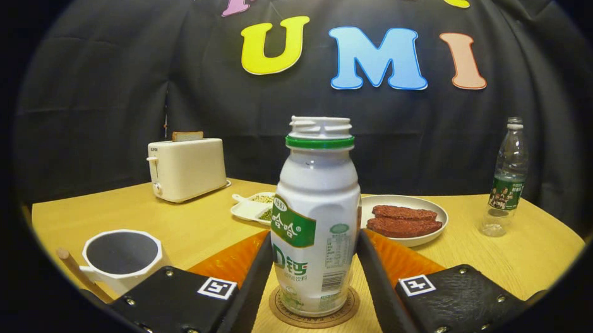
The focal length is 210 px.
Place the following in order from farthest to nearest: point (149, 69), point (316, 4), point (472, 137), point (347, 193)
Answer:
point (149, 69) → point (316, 4) → point (472, 137) → point (347, 193)

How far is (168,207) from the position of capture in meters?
0.467

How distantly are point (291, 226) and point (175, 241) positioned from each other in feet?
1.033

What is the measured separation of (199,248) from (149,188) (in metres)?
0.510

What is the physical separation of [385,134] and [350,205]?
0.656m

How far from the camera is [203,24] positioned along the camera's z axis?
89.3 centimetres

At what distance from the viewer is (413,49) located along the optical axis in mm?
579

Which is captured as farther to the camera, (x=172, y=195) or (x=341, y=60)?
(x=341, y=60)

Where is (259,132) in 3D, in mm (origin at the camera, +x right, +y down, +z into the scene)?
(-155, -159, 846)

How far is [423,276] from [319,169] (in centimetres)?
8.1

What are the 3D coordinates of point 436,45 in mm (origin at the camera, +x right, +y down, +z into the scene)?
(544, -544, 540)

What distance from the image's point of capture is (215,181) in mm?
628

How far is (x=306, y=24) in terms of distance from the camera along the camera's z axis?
700 mm

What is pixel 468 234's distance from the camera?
0.255 meters

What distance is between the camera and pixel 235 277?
8.7 centimetres

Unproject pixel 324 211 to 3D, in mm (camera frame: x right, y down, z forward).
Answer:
(14, 26, 102)

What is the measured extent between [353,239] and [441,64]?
83.6 cm

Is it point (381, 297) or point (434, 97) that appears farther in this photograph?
point (434, 97)

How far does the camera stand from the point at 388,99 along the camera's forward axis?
25.71 inches

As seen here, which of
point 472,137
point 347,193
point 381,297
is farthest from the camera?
point 472,137

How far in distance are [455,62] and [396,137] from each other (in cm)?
45.3

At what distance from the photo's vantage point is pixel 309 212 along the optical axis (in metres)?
0.102

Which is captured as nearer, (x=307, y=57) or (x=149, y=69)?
(x=307, y=57)
